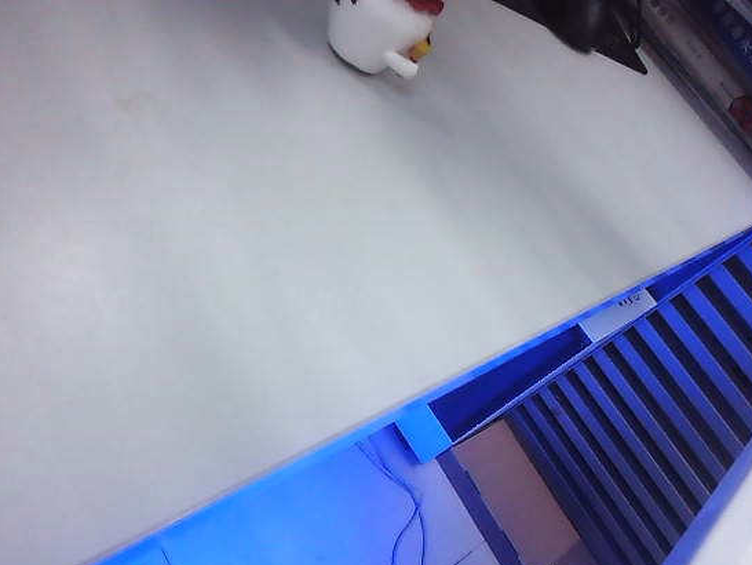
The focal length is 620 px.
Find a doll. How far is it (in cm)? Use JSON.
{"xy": [372, 31], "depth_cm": 29.5}
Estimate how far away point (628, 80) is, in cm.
54.9
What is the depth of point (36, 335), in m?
0.171
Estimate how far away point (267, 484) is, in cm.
18.5
